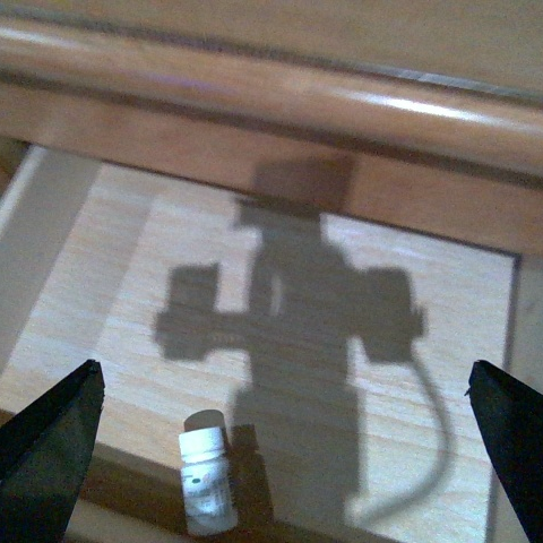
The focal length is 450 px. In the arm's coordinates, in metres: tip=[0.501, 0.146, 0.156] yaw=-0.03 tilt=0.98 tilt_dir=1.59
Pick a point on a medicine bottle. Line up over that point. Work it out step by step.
Medicine bottle: pixel (207, 488)
Going straight down, the gripper lands at: (281, 454)
Gap right in the image ≈ -0.043 m
Gap up in the image ≈ -0.020 m
Image right, in the arm's axes = (cos(yaw), sin(yaw)) = (cos(-0.03), sin(-0.03)) = (1.000, -0.030)
Image up, in the arm's axes = (-sin(yaw), cos(yaw)) = (0.030, 1.000)
Move = gap right × image right + gap up × image up = -0.043 × (1.000, -0.030) + (-0.020) × (0.030, 1.000) = (-0.044, -0.019) m
Target = tip + move = (0.501, 0.146) + (-0.044, -0.019) = (0.457, 0.127) m
Length of the move = √((-0.044)² + (-0.019)²) = 0.048 m
Lined up already (within 0.02 m)? 0.048 ≥ 0.02, so no
